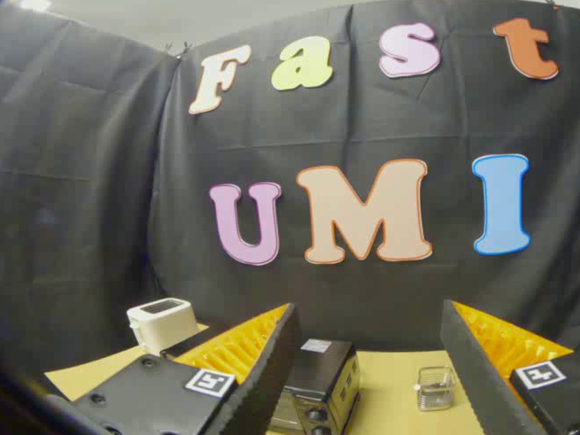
Q1. Now determine: the spot at pixel [259, 98] or the small black metal toaster oven, which is farther from the camera?
A1. spot at pixel [259, 98]

Q2. If I drew a straight line from the spot at pixel [284, 48] to the spot at pixel [235, 269], how long would it be? (in cm)
A2. 89.5

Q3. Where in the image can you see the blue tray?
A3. not in view

Q4. Find the distance between the spot at pixel [442, 49] and the camera. (in cm)
A4. 62.5

